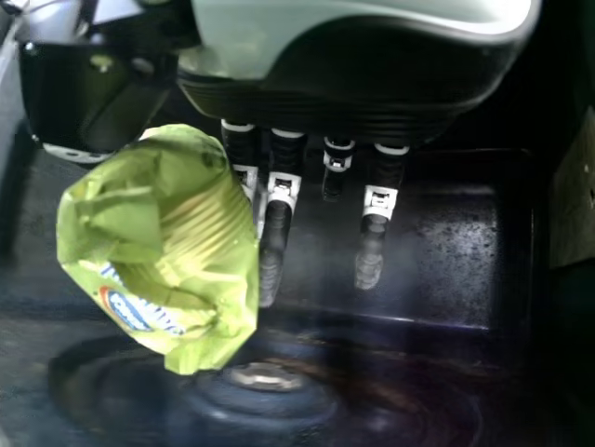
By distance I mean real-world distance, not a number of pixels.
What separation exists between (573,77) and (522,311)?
7.50 inches

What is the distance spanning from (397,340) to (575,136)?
0.22 meters

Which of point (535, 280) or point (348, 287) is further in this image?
point (348, 287)

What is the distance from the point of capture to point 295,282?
34.5 cm

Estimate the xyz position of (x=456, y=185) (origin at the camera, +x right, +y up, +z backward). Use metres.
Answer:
(0.133, 0.015, -0.294)

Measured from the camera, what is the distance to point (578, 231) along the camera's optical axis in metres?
0.12

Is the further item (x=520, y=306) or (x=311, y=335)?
(x=311, y=335)

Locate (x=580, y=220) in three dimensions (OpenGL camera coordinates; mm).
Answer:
(119, -8, -121)

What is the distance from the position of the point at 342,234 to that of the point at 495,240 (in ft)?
0.47

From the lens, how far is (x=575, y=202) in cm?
12.9

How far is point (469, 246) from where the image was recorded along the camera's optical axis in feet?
0.92

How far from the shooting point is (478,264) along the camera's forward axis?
0.27 m

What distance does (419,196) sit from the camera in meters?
0.31

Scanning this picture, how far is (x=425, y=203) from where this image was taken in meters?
0.31

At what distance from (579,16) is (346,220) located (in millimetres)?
266

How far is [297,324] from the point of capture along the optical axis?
324 mm

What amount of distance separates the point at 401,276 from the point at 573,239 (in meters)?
0.18

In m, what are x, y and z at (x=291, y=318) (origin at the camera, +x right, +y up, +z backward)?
(-0.020, -0.117, -0.332)

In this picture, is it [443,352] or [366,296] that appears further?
[366,296]

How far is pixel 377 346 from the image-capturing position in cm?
27.3

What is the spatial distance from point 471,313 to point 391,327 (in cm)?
7.2
